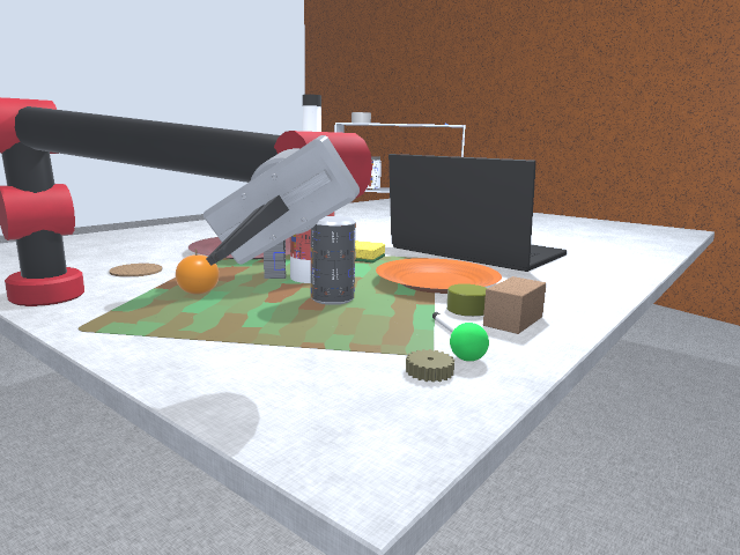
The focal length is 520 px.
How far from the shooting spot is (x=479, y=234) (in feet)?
3.382

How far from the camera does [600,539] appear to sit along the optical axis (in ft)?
3.809

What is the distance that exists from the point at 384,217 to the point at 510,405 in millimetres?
1196

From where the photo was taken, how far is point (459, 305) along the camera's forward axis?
72.8 centimetres

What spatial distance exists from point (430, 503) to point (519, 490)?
109.4cm

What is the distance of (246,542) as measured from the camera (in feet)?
3.691

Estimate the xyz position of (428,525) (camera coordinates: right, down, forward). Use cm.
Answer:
(3.9, 16.6, 35.0)

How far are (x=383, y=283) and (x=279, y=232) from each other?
448 millimetres

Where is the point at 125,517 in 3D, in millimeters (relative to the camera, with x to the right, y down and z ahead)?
(-558, 548, 1190)

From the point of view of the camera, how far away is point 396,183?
112.5 cm

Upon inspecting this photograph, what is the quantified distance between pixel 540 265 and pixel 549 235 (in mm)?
403

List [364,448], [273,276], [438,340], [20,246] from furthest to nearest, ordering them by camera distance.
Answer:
1. [273,276]
2. [20,246]
3. [438,340]
4. [364,448]

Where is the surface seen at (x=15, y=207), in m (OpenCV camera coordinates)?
(-0.468, -0.092, 0.688)

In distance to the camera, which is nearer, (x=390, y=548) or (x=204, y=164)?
(x=390, y=548)

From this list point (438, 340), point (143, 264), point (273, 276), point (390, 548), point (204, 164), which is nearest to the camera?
point (390, 548)

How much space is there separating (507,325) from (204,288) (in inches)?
17.30

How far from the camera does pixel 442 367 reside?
0.527 m

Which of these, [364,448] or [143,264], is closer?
[364,448]

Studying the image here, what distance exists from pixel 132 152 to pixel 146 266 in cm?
36.7

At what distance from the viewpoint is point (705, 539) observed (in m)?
1.169

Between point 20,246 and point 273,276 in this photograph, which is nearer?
point 20,246

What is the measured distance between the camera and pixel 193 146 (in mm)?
584

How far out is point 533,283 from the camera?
709mm
